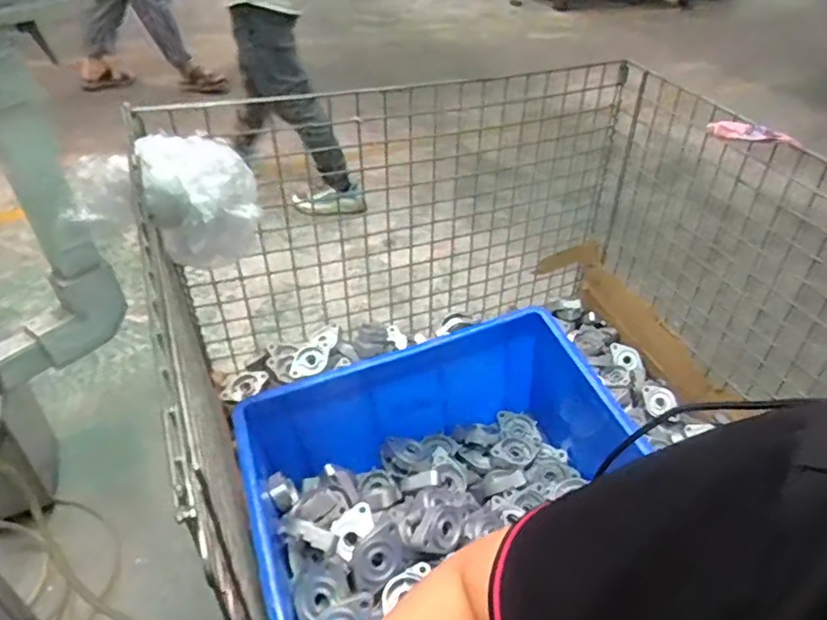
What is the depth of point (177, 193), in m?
0.74
